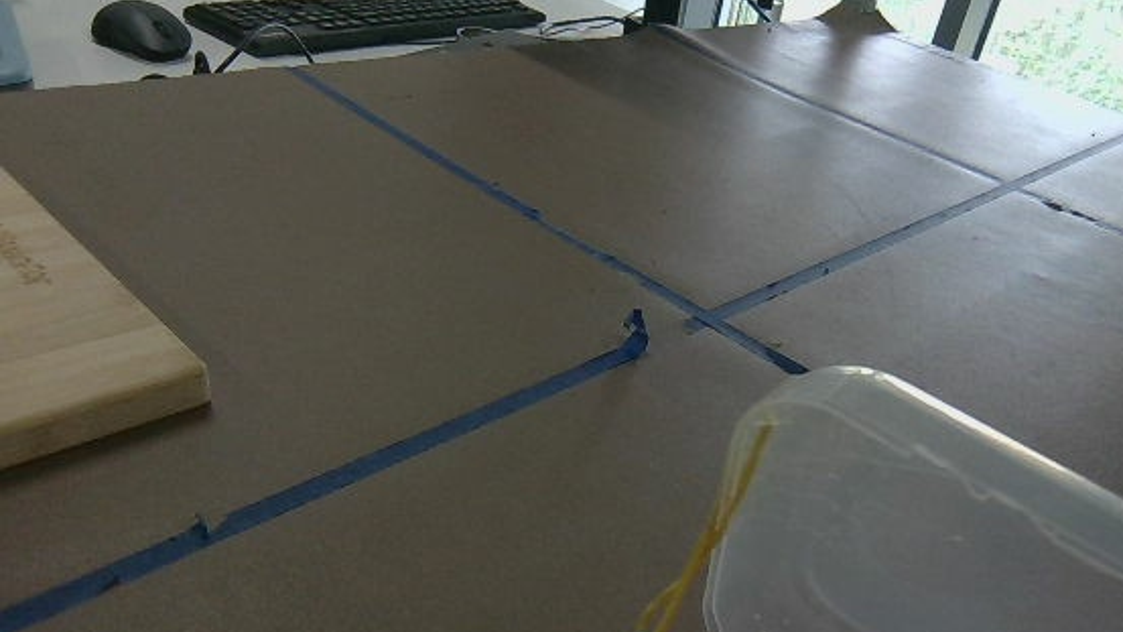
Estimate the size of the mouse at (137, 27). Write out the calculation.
Real span ~ 9.1 cm
Edge pixels: (97, 14), (189, 45)
Span in the image = sqrt((189 - 97)**2 + (45 - 14)**2) = 97 px
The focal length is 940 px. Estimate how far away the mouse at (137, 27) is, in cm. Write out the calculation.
Depth = focal length * real span / span in the image = 940 * 9.1 / 97 = 88.2 cm
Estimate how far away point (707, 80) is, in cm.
85.7
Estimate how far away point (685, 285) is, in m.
0.517
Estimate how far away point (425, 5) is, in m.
1.185
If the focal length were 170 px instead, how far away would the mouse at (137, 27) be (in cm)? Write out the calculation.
Depth = focal length * real span / span in the image = 170 * 9.1 / 97 = 15.9 cm
